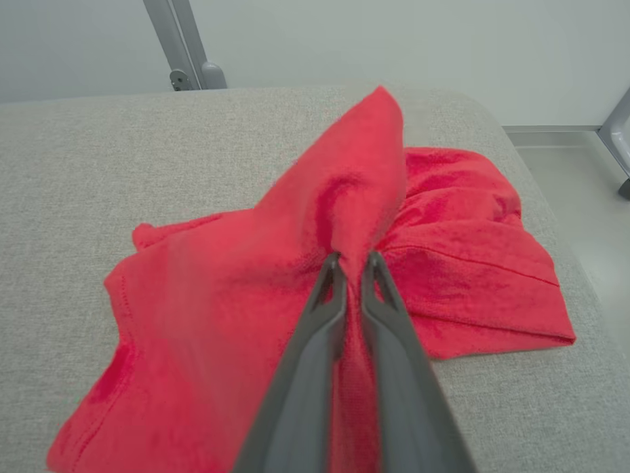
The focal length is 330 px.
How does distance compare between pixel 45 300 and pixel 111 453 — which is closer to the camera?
pixel 111 453

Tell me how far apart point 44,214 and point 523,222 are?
1.305 feet

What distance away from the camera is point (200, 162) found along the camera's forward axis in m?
0.315

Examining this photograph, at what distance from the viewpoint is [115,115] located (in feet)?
1.220

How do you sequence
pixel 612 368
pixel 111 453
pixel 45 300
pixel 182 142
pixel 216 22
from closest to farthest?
1. pixel 111 453
2. pixel 612 368
3. pixel 45 300
4. pixel 182 142
5. pixel 216 22

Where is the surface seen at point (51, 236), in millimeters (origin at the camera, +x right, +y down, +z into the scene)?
(-204, 0, 270)

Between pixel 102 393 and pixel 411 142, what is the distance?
319mm

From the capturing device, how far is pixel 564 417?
19.4 cm

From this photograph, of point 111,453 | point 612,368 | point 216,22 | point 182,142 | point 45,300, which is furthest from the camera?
point 216,22

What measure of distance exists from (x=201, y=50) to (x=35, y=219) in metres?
0.508

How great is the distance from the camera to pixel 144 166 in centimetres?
31.3

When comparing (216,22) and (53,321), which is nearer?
(53,321)

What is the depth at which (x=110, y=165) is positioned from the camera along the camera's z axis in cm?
31.4

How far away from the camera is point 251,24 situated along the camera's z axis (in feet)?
2.017

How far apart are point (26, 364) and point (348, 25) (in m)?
0.664

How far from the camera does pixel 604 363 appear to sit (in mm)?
210

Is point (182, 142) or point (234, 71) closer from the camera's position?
point (182, 142)

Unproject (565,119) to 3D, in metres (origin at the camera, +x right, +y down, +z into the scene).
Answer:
(0.632, -0.296, 0.786)

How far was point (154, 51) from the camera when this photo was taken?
643 mm

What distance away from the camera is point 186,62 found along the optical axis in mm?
665

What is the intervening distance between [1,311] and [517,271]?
350mm

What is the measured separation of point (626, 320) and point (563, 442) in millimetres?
638

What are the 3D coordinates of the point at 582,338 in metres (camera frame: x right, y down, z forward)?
(0.189, 0.072, 0.220)
